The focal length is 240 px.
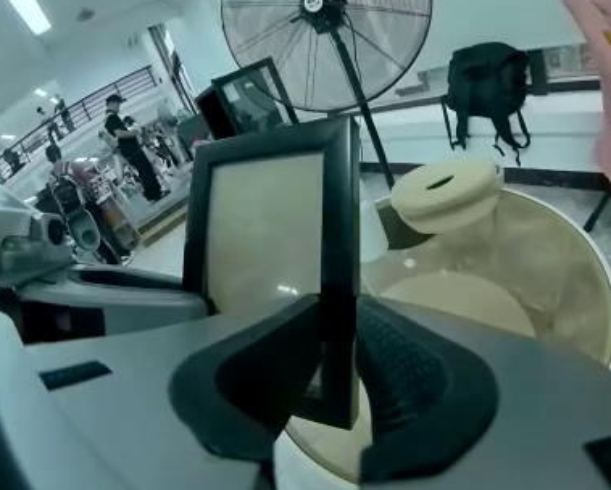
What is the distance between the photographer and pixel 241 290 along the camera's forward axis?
14.2cm

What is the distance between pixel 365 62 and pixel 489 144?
736mm

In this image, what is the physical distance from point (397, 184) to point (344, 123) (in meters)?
0.418

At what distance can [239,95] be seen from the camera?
4.222 feet

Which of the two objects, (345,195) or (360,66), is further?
(360,66)

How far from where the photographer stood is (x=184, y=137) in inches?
139.07

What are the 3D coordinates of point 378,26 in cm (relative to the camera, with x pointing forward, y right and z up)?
(57.2, 22.7, 71.4)

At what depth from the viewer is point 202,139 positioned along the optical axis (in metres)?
3.539

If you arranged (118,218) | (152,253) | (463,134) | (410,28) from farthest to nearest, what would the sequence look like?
(118,218) > (152,253) > (463,134) > (410,28)

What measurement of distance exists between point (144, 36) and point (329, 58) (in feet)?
16.173

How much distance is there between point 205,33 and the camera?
232.7cm

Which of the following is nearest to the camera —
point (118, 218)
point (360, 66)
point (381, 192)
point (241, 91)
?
point (360, 66)

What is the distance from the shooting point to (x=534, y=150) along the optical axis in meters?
0.756

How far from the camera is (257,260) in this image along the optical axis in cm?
13.6

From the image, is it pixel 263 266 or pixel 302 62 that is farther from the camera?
pixel 302 62

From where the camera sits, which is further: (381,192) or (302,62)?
(381,192)

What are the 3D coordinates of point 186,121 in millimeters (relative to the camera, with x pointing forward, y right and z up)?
(3500, -2020, 1893)

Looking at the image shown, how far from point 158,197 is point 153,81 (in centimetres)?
235.6

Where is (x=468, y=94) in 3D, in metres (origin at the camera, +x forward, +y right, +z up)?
(0.796, 0.729, 0.644)

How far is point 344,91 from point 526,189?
1.003 metres

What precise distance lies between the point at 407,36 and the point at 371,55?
0.156 meters

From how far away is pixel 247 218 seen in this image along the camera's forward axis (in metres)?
0.136

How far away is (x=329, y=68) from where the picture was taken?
77.3 centimetres
